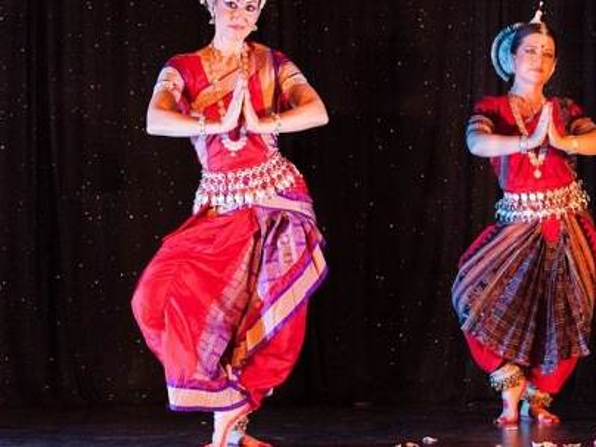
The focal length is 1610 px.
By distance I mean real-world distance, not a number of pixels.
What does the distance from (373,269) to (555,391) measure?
114 cm

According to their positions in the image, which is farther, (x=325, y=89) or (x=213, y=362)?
(x=325, y=89)

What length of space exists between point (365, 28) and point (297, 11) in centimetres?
29

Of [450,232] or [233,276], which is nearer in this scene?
[233,276]

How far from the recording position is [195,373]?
4717mm

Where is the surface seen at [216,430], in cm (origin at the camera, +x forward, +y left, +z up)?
(479, 24, -61)

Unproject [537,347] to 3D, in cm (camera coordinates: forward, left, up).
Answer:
(572, -84, -43)

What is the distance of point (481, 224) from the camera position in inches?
261

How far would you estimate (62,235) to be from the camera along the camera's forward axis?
6470mm

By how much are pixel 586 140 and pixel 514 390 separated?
904mm

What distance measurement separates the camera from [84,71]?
650 cm

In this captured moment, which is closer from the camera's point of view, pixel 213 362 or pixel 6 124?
pixel 213 362

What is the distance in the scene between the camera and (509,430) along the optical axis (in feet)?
18.0

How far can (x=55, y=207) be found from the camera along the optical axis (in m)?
6.48

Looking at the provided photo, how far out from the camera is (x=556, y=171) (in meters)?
5.71

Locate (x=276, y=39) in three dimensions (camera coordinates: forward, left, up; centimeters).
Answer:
(660, 9, 76)

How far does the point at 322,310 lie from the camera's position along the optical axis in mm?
6615

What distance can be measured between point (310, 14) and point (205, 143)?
1873 millimetres

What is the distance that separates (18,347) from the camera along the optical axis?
647 centimetres

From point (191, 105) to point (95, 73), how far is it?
167 cm

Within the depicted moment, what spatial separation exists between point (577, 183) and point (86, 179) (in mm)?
1980
